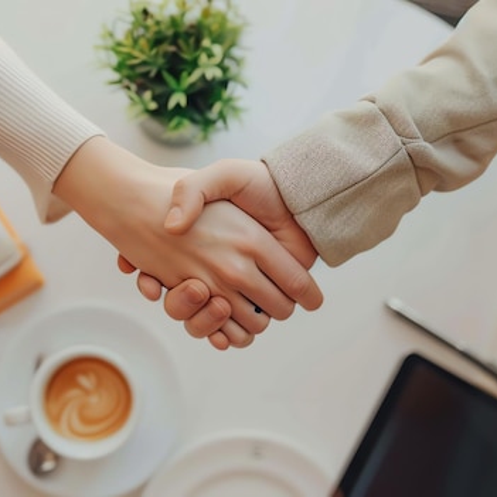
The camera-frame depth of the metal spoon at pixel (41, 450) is 947 mm.
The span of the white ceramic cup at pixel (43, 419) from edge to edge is 92 mm.
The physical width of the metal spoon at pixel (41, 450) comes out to 28 mm.
